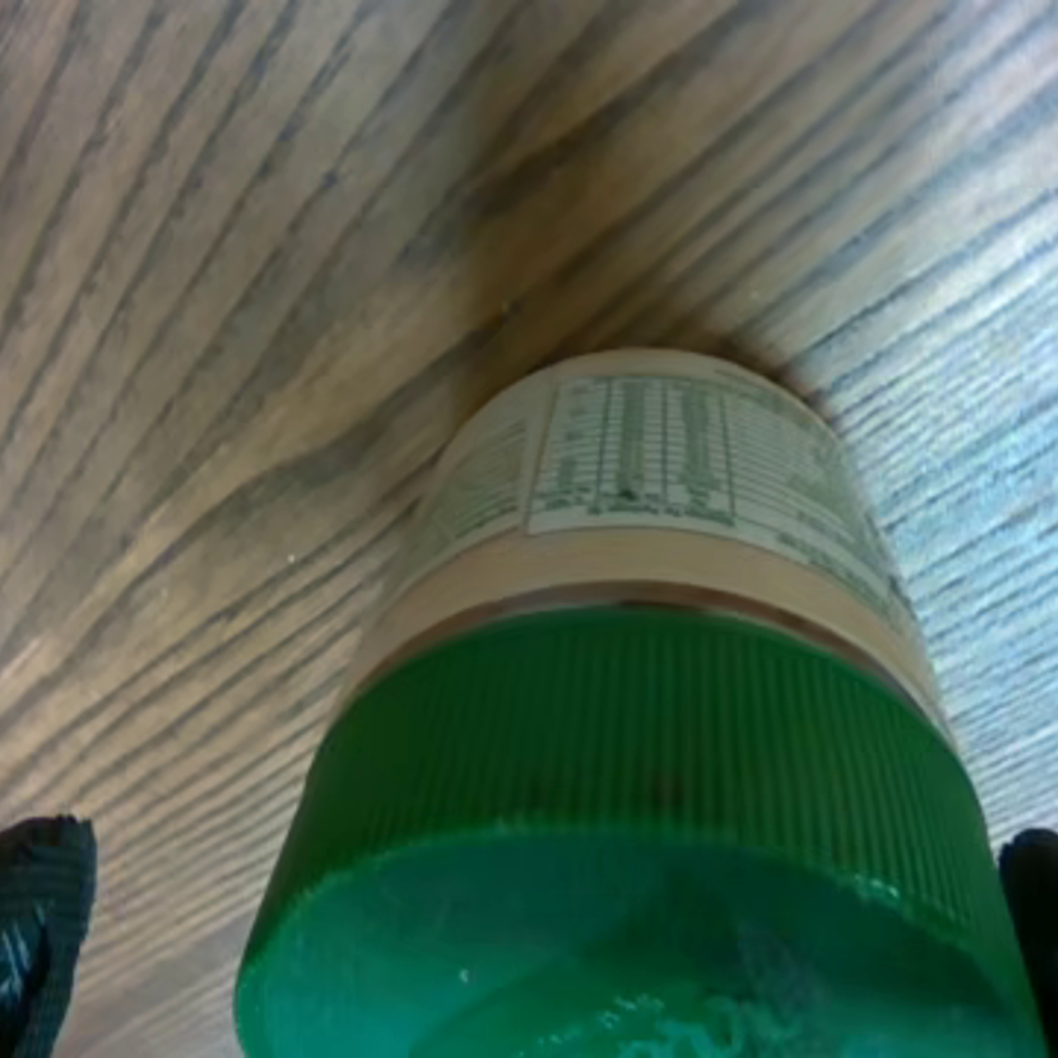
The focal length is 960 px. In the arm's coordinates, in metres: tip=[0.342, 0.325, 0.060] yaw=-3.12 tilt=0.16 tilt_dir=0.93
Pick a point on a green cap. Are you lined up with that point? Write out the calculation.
Green cap: at (639, 853)
Going straight down, the gripper lands at: (583, 529)
Gap right in the image ≈ 0.009 m
Gap up in the image ≈ 0.026 m, ignoring height (the point only appears below the landing spot because of the viewpoint)
Image right, in the arm's axes = (cos(yaw), sin(yaw)) = (cos(-3.12), sin(-3.12)) = (-1.000, -0.022)
Image up, in the arm's axes = (-sin(yaw), cos(yaw)) = (0.022, -1.000)
Move = gap right * image right + gap up * image up = 0.009 * (-1.000, -0.022) + 0.026 * (0.022, -1.000) = (-0.008, -0.026) m
Goal = tip + move = (0.342, 0.325) + (-0.008, -0.026) = (0.334, 0.299) m
Distance to move = sqrt((-0.008)^2 + (-0.026)^2) = 0.027 m
Lined up (within 0.02 m)? 0.027 >= 0.02, so no
